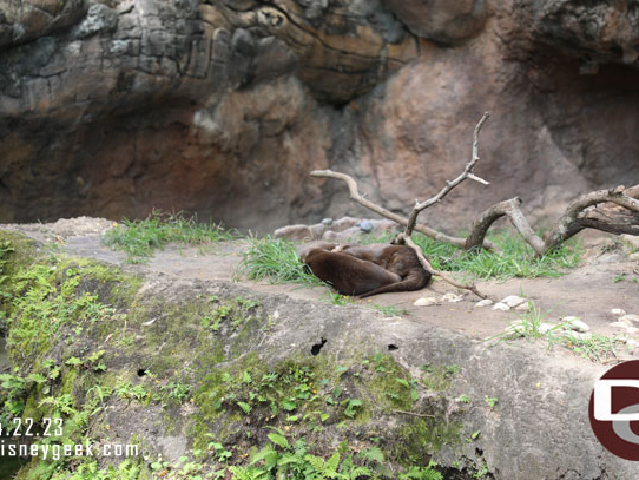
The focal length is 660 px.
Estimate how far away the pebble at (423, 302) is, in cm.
448.0
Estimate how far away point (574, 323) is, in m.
3.555
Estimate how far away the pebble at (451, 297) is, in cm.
456.6
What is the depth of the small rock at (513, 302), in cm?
424.6
